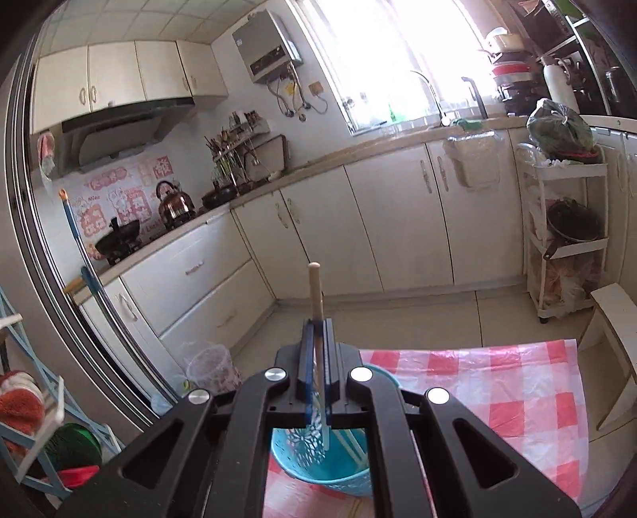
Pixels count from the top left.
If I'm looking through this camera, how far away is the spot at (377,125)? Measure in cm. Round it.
134
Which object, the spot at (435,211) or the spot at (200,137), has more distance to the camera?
spot at (200,137)
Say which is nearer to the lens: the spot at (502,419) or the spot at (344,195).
spot at (502,419)
